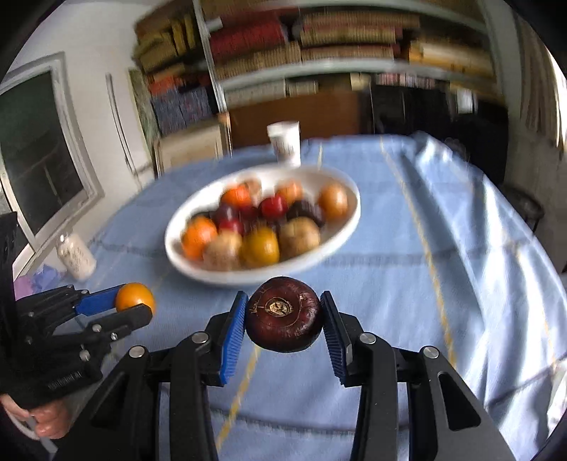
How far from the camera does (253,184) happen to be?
33.3 cm

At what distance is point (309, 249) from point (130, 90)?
1796 mm

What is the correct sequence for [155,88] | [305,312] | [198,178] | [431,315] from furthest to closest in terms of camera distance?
[155,88] → [198,178] → [431,315] → [305,312]

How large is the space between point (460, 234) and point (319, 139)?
1135 millimetres

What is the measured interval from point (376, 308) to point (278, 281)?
105 mm

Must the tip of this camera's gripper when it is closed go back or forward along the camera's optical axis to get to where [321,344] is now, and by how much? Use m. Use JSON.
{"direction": "forward", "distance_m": 0.029}

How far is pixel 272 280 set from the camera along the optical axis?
0.121 m

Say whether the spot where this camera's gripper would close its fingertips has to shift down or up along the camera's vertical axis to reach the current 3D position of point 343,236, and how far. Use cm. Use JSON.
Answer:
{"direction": "up", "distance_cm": 4.2}

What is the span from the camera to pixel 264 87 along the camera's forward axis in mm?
1093

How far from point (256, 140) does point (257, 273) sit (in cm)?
127.0

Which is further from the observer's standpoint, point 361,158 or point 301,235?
point 361,158

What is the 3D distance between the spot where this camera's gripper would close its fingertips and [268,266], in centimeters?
7.9

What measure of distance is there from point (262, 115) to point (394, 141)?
941 mm

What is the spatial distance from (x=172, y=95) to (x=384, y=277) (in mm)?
1778

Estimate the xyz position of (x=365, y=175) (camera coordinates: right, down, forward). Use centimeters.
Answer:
(14.9, -12.4, 37.3)

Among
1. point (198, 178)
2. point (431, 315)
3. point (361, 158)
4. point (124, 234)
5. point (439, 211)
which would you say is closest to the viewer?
point (431, 315)

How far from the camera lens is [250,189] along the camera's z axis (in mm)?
329

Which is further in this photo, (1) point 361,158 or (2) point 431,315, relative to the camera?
(1) point 361,158

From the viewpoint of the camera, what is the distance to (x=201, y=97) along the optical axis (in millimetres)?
1197

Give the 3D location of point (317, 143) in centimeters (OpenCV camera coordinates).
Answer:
(8.8, -26.7, 54.4)

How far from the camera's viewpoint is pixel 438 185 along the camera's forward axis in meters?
0.301

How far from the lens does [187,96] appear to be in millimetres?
1199

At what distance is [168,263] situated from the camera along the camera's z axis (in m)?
0.273

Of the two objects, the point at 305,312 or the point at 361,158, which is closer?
the point at 305,312

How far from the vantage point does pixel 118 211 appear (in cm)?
47.7

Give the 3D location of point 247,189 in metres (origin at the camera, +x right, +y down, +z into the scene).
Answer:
(-0.054, -0.076, 0.310)

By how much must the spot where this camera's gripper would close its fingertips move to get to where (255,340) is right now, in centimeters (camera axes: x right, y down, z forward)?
(-1.6, 1.5, -2.5)
